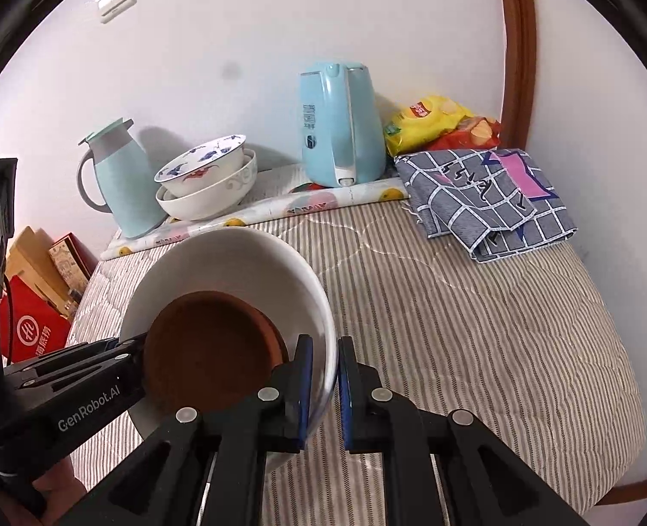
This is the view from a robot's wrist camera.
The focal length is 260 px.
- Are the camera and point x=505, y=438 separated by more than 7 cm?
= Yes.
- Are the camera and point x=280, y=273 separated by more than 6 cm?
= Yes.
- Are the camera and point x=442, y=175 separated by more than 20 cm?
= Yes.
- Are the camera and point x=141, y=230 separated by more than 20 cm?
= Yes.
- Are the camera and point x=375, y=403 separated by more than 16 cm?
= No.
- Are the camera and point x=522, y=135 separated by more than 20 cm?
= Yes.
